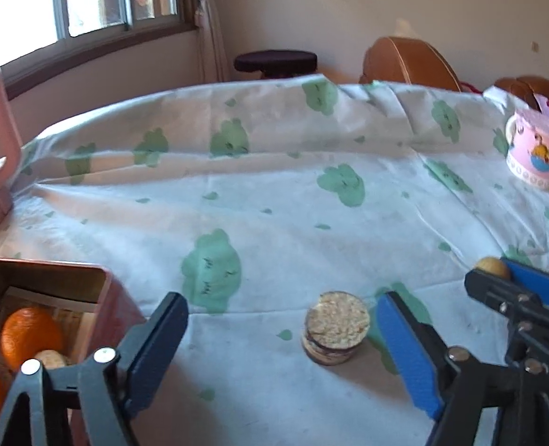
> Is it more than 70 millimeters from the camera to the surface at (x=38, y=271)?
yes
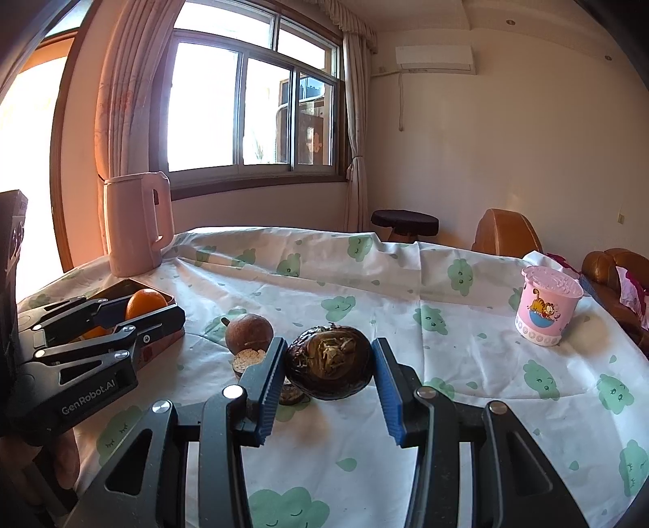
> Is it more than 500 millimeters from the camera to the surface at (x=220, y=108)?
yes
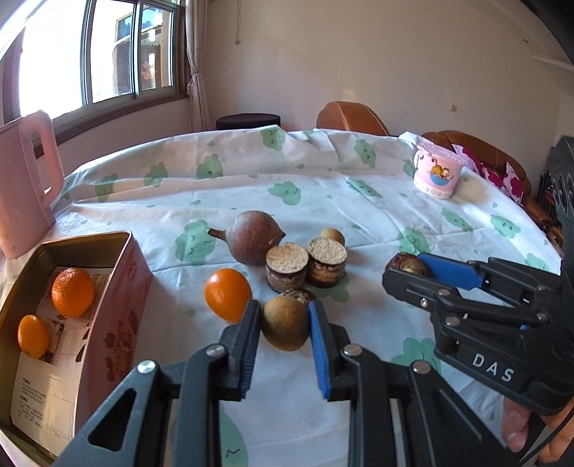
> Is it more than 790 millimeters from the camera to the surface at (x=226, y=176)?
no
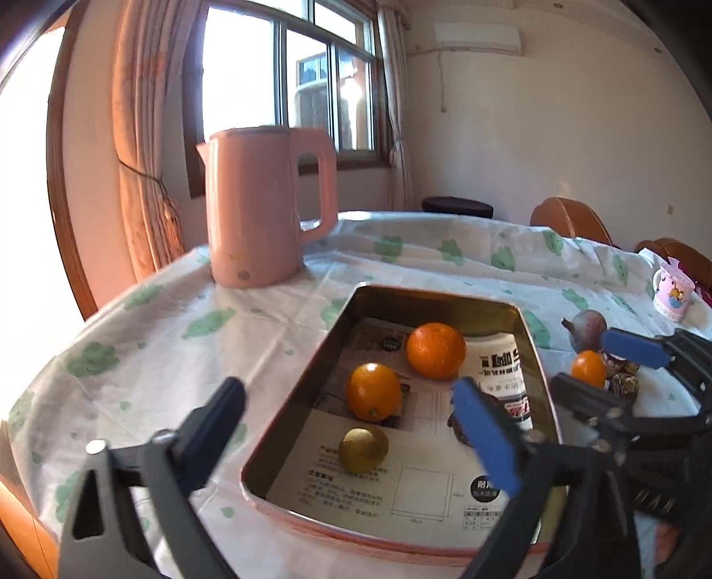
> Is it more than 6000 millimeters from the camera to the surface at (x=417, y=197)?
no
